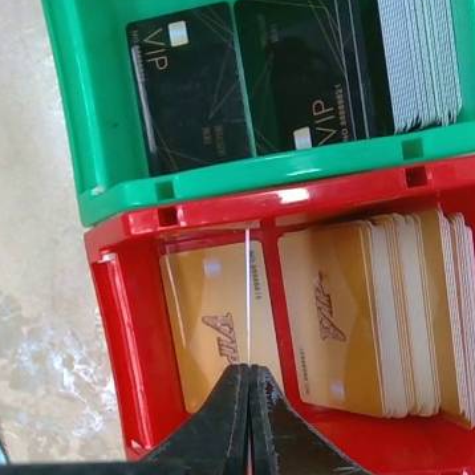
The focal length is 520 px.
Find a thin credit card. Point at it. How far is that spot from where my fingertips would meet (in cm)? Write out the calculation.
Where the fingertips would meet: pixel (249, 377), depth ≈ 14.9 cm
Thin credit card: pixel (183, 60), depth ≈ 25.7 cm
Forward = object depth - fingertip depth = 25.7 - 14.9 = 10.8 cm
Right of the fingertips ≈ -3.4 cm
Down from the fingertips ≈ -14.4 cm
Total distance = √(forward² + right² + down²) = √(10.8² + (-3.4)² + (-14.4)²) = 18.3 cm
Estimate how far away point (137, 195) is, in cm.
19.3
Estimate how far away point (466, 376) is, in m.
0.212
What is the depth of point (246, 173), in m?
0.187
